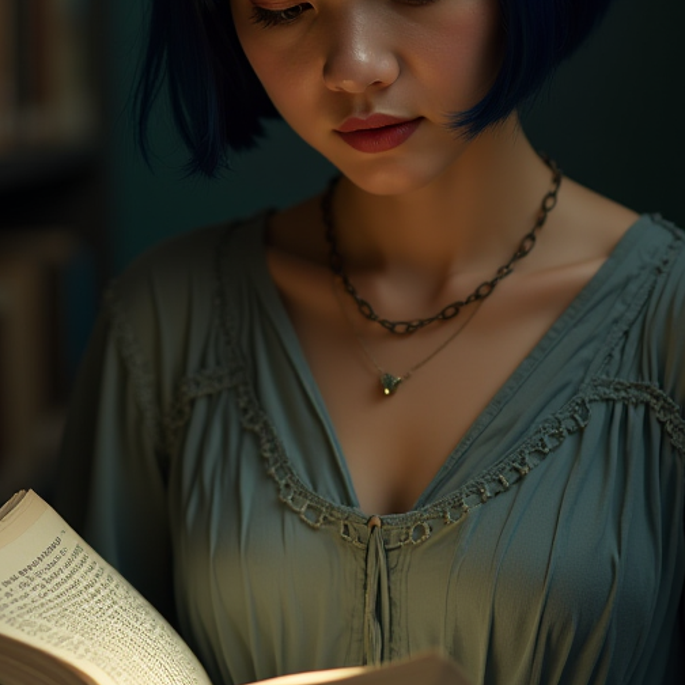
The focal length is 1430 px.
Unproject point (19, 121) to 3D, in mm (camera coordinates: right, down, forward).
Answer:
(-500, -342, 2203)

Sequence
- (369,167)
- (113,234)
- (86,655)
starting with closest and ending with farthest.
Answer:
(86,655) < (369,167) < (113,234)

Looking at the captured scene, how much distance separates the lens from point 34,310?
227 cm

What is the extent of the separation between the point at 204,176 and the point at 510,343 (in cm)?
32

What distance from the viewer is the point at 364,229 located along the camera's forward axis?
1.25 meters

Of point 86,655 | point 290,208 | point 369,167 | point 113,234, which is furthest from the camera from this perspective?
point 113,234

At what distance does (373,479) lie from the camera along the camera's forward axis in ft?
3.65

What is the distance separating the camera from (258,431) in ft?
3.75

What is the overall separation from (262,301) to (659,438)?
0.36m

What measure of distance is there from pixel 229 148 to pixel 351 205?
0.12 metres

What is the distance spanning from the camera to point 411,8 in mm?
1008

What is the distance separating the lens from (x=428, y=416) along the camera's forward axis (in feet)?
3.71

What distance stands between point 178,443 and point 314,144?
28 centimetres

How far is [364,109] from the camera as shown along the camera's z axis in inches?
39.9

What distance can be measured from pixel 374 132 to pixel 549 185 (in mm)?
244

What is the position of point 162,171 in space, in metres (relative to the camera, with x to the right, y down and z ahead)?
(-0.31, -0.30, 2.46)

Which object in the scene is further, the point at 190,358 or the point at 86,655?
the point at 190,358

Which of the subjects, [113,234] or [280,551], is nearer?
[280,551]

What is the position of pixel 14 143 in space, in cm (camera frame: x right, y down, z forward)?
(-50, -30, 218)

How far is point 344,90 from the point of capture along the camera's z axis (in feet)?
3.28

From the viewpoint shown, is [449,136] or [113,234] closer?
[449,136]

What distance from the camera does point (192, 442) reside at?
1.16 meters
